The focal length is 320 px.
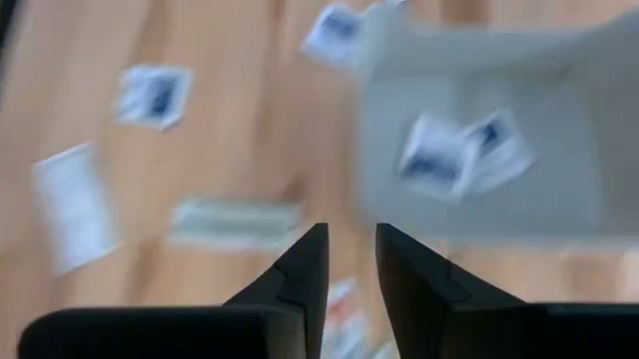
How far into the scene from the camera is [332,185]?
0.803 ft

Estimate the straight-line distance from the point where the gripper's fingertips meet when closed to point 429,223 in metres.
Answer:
0.142

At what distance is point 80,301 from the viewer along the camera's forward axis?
230 mm

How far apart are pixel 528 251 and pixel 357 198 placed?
0.129m

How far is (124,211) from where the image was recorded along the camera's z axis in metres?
0.242

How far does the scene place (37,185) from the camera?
247mm

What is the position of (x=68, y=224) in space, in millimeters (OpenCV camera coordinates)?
(-192, 34, 240)

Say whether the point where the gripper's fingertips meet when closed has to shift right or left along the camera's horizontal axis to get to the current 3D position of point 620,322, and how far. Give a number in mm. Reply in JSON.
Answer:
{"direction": "right", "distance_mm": 22}

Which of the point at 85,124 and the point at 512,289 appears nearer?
the point at 512,289

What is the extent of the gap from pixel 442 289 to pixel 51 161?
11.96 inches

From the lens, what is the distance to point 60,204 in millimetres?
244

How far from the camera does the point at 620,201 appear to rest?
0.743 ft

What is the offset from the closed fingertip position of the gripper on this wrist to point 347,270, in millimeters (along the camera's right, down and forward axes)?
(6, 47, 123)

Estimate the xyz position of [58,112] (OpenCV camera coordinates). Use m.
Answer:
(-0.215, -0.054, 0.259)

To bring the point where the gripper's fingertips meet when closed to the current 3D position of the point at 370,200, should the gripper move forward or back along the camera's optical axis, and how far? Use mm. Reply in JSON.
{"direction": "forward", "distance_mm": 130}

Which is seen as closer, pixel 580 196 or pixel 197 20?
pixel 580 196

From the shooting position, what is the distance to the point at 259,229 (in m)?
0.239

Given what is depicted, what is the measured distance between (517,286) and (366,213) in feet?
0.386

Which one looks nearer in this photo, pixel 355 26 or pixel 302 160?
pixel 302 160

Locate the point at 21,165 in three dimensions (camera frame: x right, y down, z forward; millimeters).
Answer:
(-236, -11, 250)

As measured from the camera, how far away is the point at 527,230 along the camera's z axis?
0.233 metres

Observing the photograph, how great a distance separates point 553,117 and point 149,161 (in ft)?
1.037

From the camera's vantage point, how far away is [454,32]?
209 mm

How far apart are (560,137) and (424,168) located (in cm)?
11.0

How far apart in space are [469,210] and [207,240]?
7.62 inches
